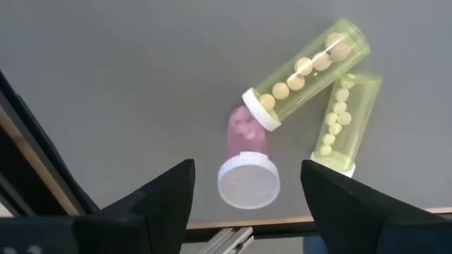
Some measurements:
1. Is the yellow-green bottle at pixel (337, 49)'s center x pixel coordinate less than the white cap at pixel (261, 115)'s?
No.
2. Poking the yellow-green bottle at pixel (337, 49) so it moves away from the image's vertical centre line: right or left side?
Left.
